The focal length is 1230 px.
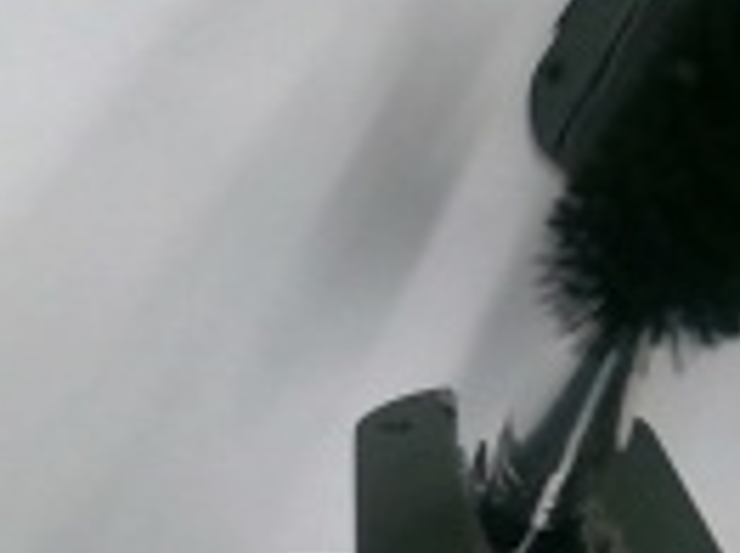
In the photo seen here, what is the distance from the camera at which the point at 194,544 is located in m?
0.21

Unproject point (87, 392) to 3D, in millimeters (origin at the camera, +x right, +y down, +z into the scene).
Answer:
(-52, 22, 227)

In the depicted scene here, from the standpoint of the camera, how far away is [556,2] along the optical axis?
316mm

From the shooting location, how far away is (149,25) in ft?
0.94

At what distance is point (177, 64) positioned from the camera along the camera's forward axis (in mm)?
280

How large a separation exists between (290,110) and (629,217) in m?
0.20

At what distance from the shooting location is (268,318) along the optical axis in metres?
0.24

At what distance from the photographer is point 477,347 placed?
0.25 meters

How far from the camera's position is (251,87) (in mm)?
281

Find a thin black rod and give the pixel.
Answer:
(584, 420)

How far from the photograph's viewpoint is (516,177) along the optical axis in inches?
11.00

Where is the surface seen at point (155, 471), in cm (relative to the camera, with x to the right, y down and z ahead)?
(-3.9, 3.5, 22.0)

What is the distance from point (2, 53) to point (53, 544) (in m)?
0.12
